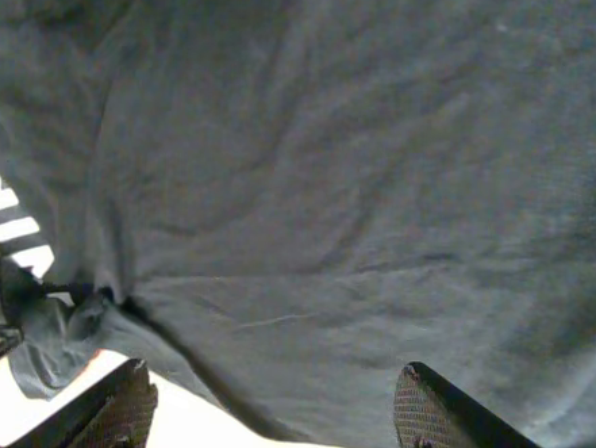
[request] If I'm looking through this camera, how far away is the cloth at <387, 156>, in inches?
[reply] Approx. 9.0 inches.
